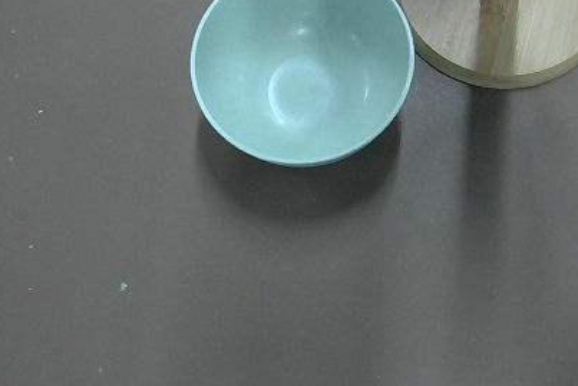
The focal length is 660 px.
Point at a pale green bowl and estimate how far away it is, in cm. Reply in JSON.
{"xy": [304, 48], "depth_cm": 44.0}
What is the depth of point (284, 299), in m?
0.41
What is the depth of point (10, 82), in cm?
46.4
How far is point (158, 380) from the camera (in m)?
0.40
